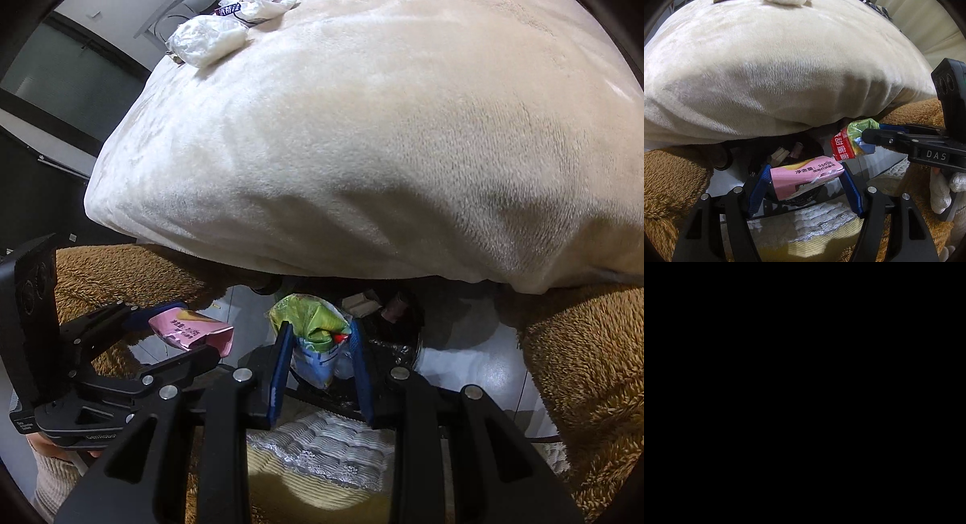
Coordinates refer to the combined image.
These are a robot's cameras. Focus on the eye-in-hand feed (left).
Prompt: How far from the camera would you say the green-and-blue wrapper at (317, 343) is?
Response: 10.9 centimetres.

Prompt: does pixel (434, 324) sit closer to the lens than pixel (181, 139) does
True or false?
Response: False

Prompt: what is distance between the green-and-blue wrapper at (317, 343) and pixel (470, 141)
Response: approx 10.4 centimetres

